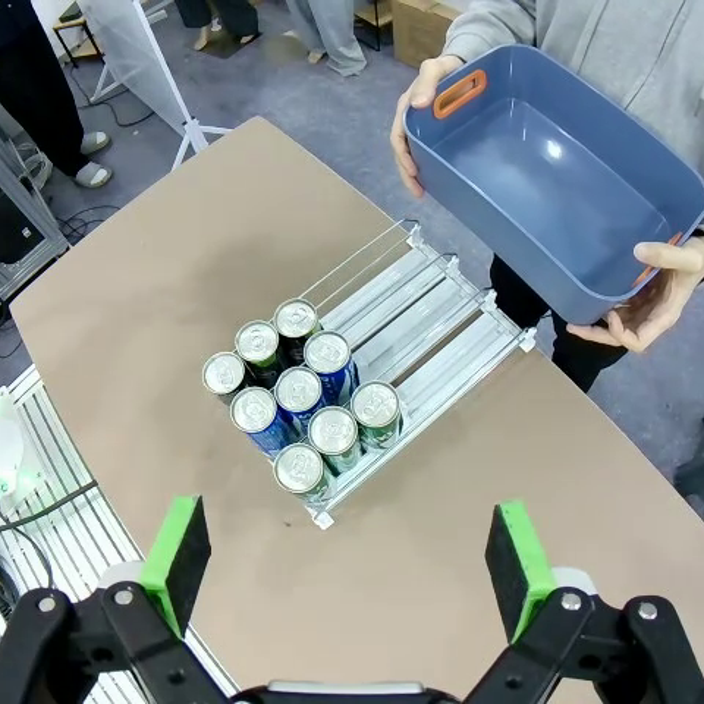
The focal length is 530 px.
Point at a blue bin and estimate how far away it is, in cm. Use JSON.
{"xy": [540, 165], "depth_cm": 53.7}
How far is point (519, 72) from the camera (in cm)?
51.4
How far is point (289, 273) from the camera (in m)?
0.787
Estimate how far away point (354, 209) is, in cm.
81.9
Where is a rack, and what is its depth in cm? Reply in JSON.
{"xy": [426, 333], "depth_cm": 71.9}
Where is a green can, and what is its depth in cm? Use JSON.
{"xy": [377, 409], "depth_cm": 54.8}
